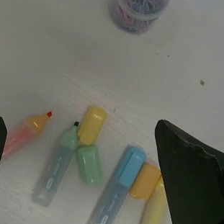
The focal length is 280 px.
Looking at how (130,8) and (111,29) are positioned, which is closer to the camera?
(130,8)

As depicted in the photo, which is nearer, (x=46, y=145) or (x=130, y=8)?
(x=130, y=8)

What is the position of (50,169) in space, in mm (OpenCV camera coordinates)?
(-71, 66, 326)

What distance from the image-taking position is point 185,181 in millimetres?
108

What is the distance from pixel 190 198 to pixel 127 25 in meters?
0.27

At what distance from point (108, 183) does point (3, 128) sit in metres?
0.22

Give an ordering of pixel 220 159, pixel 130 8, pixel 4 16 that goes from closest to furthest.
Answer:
pixel 220 159
pixel 130 8
pixel 4 16

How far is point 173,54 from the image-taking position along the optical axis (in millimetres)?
361

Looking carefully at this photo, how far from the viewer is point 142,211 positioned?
35.3 cm

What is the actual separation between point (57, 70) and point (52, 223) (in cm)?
18.2

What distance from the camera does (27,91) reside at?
0.33m

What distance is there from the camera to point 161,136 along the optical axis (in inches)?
5.60

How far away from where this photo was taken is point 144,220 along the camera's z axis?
347 mm

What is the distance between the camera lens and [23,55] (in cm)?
33.2

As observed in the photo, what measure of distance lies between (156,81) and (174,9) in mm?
96

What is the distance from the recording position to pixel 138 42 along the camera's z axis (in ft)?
1.16

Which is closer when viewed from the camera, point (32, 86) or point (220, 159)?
point (220, 159)

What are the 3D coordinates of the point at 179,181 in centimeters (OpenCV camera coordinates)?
(2.6, 2.7, 11.5)

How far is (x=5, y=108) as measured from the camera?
0.33 m

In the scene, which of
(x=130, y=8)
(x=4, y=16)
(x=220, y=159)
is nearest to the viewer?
(x=220, y=159)

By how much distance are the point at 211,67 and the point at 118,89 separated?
126mm

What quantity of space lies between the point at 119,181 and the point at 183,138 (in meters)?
0.23

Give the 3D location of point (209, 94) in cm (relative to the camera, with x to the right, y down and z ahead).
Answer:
(12.4, -2.3, 36.8)
